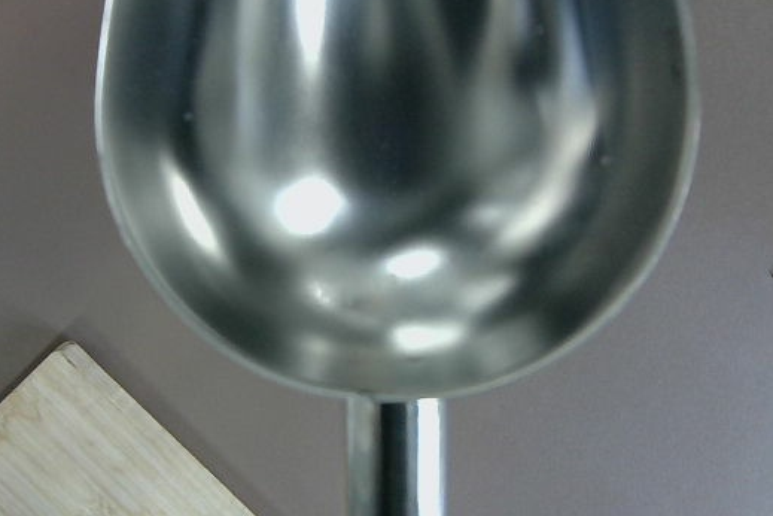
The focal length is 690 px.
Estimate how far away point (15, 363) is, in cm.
34.9
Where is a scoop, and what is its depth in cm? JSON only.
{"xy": [395, 121], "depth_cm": 12.0}
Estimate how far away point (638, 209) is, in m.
0.112
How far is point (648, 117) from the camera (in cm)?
11.4
